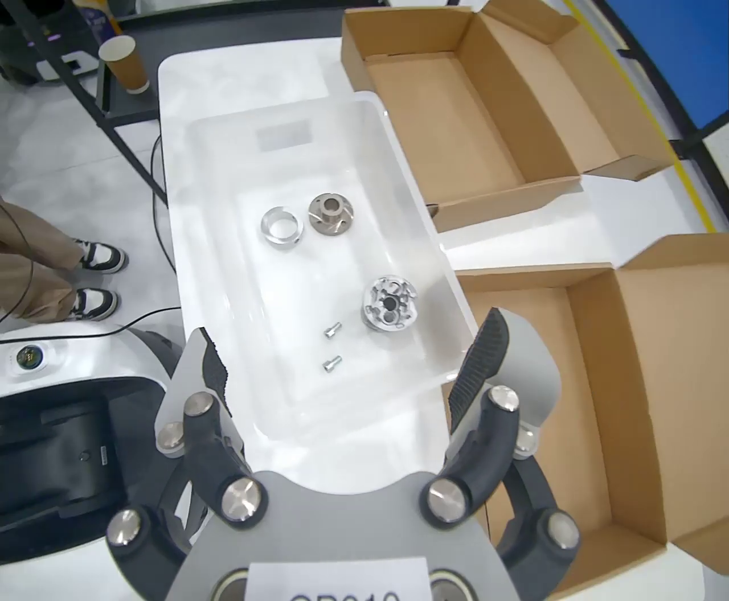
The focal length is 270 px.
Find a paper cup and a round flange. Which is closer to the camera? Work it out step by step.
Paper cup: pixel (120, 53), depth ≈ 50.7 cm
Round flange: pixel (330, 212), depth ≈ 34.0 cm
Compare the depths: 34.0 < 50.7
Answer: round flange
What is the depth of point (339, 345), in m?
0.307
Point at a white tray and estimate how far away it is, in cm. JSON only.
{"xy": [262, 159], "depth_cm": 31.5}
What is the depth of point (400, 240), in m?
0.304
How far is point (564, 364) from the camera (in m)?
0.328
